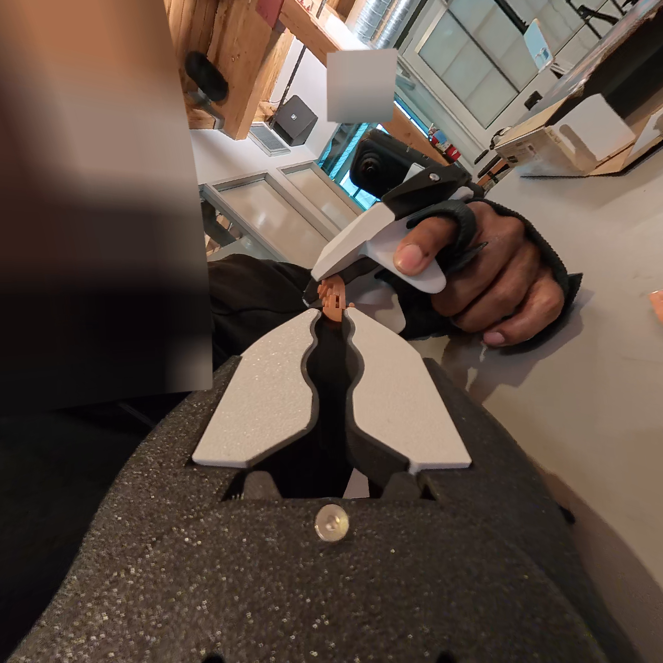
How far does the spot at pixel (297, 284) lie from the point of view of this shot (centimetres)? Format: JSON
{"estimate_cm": 38.4}
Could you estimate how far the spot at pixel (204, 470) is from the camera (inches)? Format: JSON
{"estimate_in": 2.4}
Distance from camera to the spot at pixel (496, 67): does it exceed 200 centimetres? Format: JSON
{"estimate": true}
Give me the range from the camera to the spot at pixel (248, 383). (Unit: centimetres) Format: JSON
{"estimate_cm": 8.4}
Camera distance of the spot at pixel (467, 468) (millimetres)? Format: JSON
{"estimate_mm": 63}
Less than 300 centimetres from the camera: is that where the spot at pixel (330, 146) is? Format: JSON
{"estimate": false}
